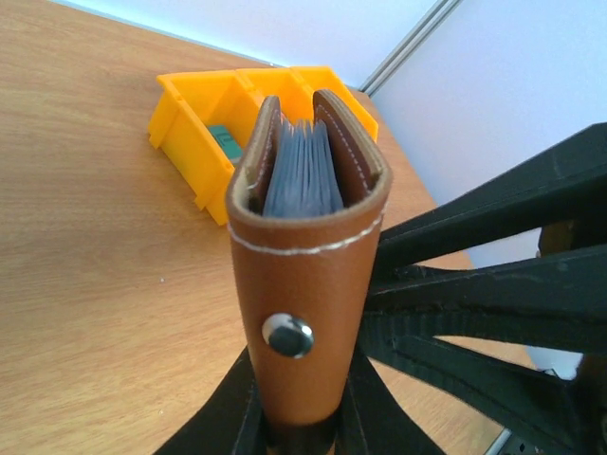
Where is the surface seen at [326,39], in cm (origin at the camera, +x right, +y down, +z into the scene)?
(5.3, -37.2, 74.0)

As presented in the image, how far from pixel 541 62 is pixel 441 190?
0.290 m

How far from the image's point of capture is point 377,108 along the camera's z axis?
3.009 ft

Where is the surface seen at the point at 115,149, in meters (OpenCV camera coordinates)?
(-0.198, -0.081, 0.395)

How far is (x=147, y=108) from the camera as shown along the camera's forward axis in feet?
1.488

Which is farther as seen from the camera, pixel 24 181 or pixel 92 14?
pixel 92 14

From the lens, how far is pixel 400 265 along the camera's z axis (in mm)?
111

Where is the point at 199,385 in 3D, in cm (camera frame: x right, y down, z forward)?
(-8.6, 13.7, 31.6)

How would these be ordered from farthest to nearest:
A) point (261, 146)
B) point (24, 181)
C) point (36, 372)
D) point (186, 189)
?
point (186, 189), point (24, 181), point (36, 372), point (261, 146)

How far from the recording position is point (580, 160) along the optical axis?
0.292ft

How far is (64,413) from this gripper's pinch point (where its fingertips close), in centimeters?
24.7

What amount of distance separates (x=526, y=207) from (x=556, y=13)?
2.530ft

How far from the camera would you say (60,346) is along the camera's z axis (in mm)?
273

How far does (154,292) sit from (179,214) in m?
0.095

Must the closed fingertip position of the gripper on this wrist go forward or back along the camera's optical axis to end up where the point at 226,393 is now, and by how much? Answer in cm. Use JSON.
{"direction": "back", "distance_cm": 3.1}

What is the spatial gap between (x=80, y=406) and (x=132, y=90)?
1.171ft

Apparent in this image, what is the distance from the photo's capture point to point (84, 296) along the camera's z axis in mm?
301

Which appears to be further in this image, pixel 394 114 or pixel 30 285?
pixel 394 114

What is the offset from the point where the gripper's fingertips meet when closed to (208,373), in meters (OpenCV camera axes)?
(-0.082, 0.097, 0.230)

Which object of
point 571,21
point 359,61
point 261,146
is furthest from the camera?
point 359,61

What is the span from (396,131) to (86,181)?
0.703 m

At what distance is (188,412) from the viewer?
299 millimetres

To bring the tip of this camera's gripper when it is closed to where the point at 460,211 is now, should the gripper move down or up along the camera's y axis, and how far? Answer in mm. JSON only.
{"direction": "up", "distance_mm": 37}

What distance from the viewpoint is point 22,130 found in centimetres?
34.6

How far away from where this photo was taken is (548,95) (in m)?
0.659

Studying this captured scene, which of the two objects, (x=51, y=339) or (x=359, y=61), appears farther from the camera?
(x=359, y=61)

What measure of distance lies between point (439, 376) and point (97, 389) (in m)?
0.270
